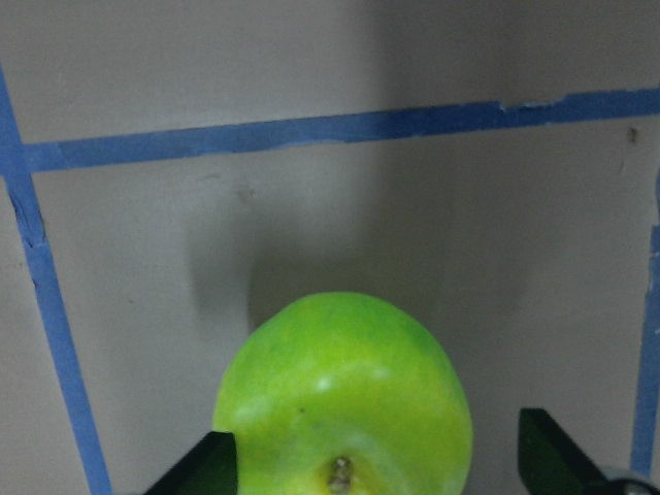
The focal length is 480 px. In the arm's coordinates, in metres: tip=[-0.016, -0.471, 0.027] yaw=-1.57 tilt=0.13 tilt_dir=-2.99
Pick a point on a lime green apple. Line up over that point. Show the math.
Lime green apple: at (345, 396)
Where the gripper would land: (369, 420)
Error right in the picture: about -0.008 m
Error up in the picture: about 0.023 m
Picture right, in the arm's axes = (cos(yaw), sin(yaw)) = (cos(-1.57), sin(-1.57)) = (0.001, -1.000)
Picture up, in the arm's axes = (-sin(yaw), cos(yaw)) = (1.000, 0.001)
Move = error right * picture right + error up * picture up = -0.008 * (0.001, -1.000) + 0.023 * (1.000, 0.001) = (0.023, 0.008) m
Target = tip + move = (-0.016, -0.471) + (0.023, 0.008) = (0.007, -0.463) m
Length of the move = sqrt(0.023^2 + 0.008^2) = 0.024 m
Already lined up (within 0.02 m)? 0.024 >= 0.02, so no
